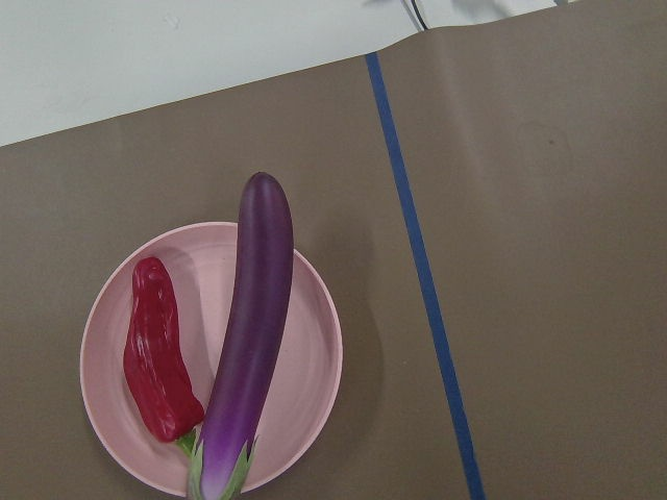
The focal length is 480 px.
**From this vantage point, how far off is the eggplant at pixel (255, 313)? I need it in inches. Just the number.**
12.7

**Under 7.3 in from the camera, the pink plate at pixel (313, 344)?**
no

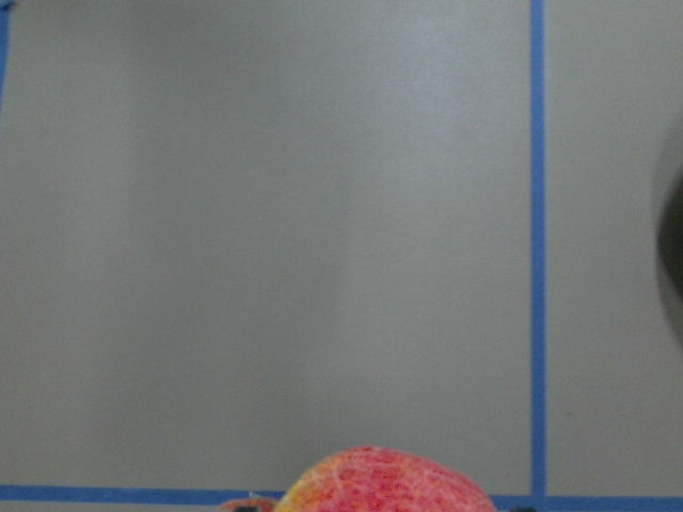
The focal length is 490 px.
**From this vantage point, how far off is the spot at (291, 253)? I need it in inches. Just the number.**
13.7

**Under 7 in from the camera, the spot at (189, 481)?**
no

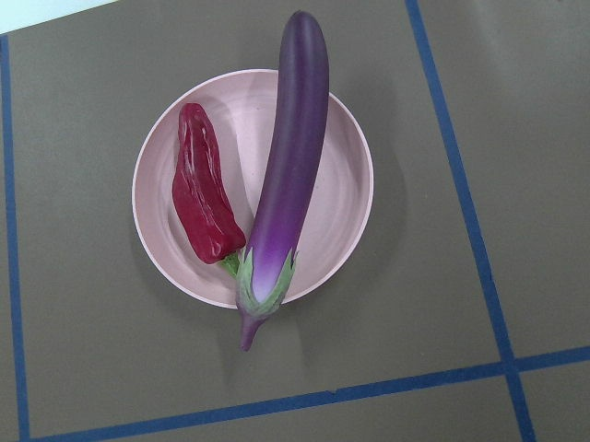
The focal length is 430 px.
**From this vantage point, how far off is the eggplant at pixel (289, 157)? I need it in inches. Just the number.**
12.2

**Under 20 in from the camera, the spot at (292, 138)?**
yes

